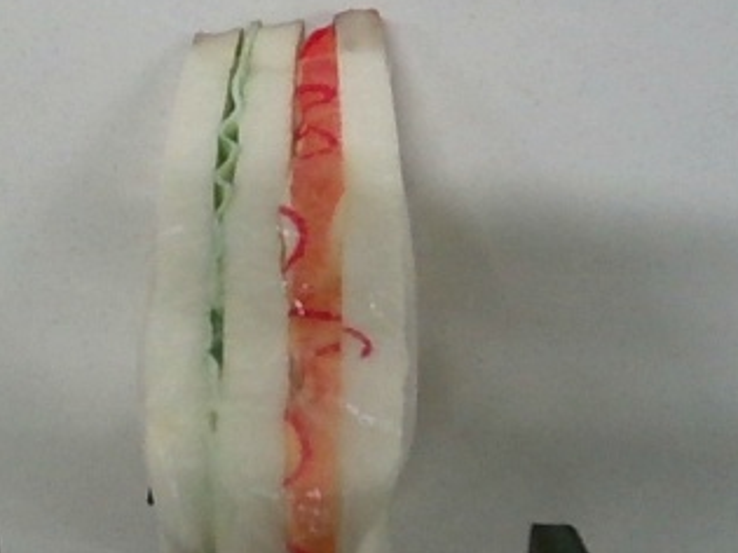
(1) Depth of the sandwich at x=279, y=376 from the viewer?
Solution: about 16.5 cm
